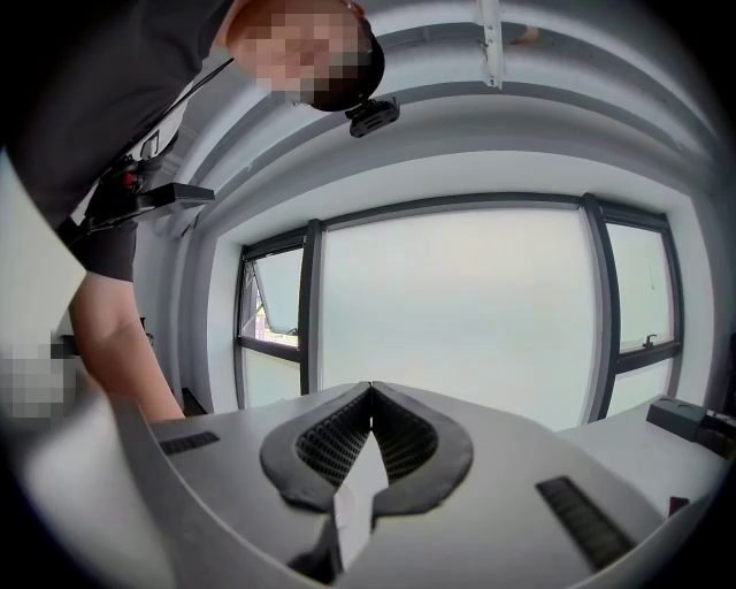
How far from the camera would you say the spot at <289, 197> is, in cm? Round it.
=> 81cm or so.
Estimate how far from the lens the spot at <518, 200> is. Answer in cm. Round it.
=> Around 64cm.
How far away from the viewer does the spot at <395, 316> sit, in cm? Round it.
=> Estimated at 89cm.
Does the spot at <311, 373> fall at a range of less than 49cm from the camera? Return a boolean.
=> False
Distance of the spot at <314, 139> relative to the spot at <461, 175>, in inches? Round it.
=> It's about 28in.
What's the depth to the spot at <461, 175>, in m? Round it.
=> About 0.61m from the camera.
